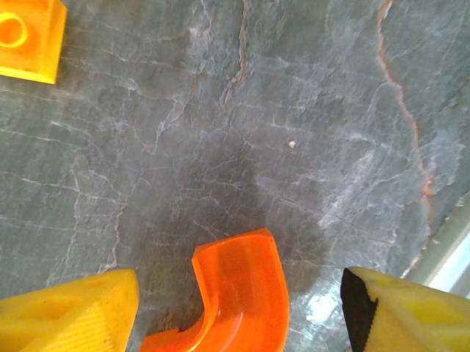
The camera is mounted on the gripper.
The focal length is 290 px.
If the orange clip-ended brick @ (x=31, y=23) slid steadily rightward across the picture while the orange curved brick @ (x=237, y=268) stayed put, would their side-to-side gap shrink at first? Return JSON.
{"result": "yes"}
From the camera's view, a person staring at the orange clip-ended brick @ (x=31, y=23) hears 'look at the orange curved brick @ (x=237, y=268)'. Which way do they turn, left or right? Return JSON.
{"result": "right"}
